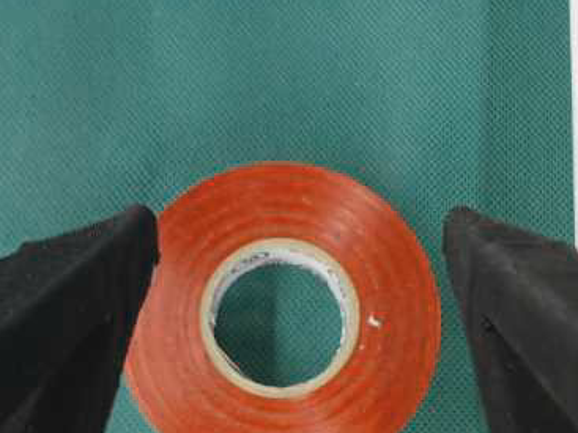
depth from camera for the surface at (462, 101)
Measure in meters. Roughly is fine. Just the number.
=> 0.27
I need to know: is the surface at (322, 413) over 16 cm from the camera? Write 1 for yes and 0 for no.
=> 1
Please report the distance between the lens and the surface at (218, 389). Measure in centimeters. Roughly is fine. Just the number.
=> 23
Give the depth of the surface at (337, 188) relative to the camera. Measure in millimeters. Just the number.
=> 242
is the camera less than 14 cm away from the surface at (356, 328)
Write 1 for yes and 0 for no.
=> 0
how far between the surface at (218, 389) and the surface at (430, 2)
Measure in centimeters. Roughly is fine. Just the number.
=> 12
